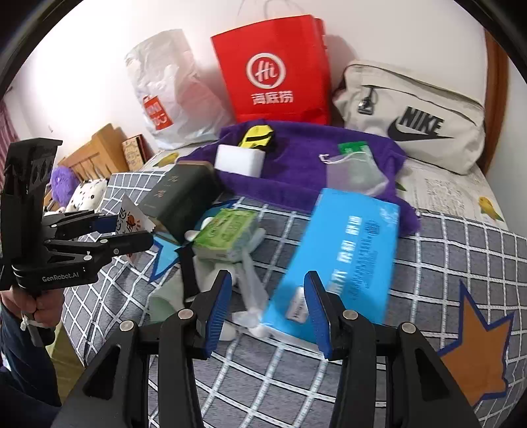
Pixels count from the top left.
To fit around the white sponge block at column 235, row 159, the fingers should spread 1.6in.
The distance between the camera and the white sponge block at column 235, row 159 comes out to 12.0in.
